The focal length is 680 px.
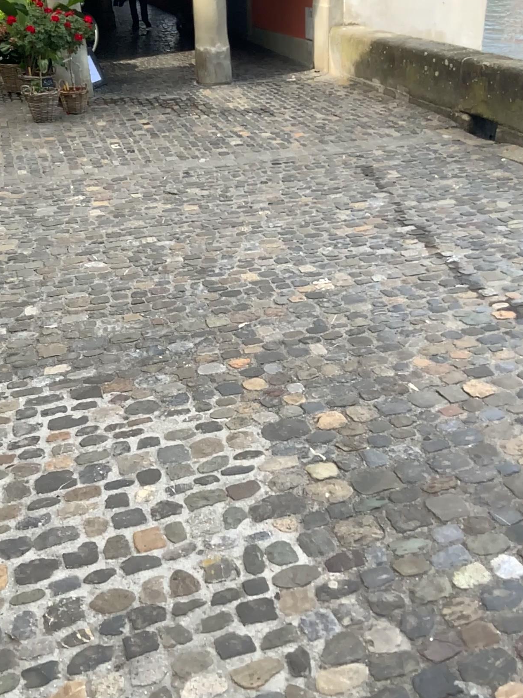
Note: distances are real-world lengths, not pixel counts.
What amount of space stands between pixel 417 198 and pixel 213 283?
1.90 metres

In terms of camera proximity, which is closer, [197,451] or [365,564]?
[365,564]

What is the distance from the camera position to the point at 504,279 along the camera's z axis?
357 cm

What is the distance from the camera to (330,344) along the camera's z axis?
2969 millimetres

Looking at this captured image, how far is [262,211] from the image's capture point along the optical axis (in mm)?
4462

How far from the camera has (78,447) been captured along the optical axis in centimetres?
236

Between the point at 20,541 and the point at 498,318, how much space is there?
227 cm

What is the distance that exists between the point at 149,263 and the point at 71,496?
72.2 inches

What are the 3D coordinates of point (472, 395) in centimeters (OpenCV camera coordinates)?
(80, 18, 263)

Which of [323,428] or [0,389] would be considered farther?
[0,389]

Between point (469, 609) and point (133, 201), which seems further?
point (133, 201)

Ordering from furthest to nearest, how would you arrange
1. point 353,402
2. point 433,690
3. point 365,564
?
1. point 353,402
2. point 365,564
3. point 433,690

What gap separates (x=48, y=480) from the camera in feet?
7.26

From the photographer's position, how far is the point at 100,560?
1.92m

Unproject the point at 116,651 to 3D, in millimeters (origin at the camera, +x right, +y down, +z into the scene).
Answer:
(-352, 736, 1690)

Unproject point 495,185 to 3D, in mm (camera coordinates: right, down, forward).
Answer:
(1694, -1184, 4969)

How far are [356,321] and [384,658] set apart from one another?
172cm

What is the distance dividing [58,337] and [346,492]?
5.00ft

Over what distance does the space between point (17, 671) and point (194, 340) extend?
5.25ft

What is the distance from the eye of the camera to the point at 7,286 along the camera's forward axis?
11.5 feet

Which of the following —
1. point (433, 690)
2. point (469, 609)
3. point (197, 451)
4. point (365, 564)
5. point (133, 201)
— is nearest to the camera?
point (433, 690)

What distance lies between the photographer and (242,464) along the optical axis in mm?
2295

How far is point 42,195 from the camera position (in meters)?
4.75
